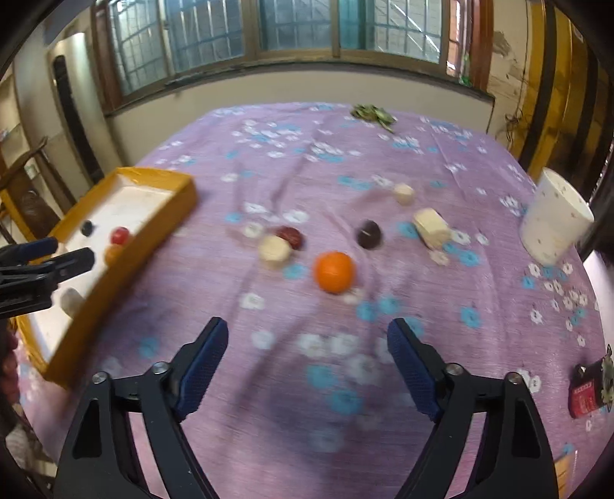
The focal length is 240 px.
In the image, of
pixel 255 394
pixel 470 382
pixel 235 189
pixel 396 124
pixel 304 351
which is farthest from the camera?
pixel 396 124

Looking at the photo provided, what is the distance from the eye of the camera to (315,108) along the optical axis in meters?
0.542

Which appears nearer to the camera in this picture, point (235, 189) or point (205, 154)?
point (235, 189)

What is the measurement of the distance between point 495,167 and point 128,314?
0.651 metres

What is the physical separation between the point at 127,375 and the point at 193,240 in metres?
0.163

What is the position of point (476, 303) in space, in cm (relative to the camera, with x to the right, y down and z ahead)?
(16.1, 4.4, 17.6)

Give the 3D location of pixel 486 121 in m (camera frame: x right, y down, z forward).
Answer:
(1.031, -0.767, 0.877)

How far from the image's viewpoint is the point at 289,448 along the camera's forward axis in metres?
0.117

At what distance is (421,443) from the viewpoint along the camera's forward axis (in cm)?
10.9

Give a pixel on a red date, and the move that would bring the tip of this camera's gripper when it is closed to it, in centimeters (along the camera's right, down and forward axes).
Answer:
[291, 236], offset (-1.4, -5.5, 9.3)

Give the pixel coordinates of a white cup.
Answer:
[553,223]

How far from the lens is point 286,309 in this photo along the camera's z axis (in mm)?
188

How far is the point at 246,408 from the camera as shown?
13.6 cm

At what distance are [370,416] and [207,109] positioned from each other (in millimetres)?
1604

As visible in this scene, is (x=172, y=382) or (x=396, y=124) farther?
(x=396, y=124)

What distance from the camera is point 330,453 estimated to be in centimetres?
11.4

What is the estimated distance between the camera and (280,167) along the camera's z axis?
330mm

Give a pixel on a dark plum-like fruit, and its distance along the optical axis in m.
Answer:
[368, 234], 0.215 m

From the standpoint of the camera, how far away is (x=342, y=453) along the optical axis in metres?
0.113

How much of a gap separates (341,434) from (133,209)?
0.390 metres
